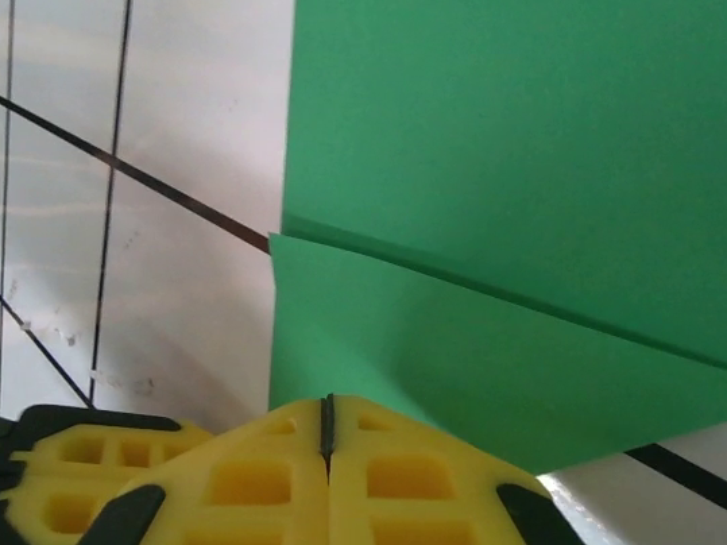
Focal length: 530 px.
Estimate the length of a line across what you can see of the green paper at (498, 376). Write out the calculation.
Real size ≈ 8.6 cm
Edges: (276, 318), (695, 428)
Size in the image = √((695 - 276)² + (428 - 318)²) = 433 px
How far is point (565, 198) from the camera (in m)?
0.086
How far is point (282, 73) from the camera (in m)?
0.125
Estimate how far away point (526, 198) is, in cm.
9.0
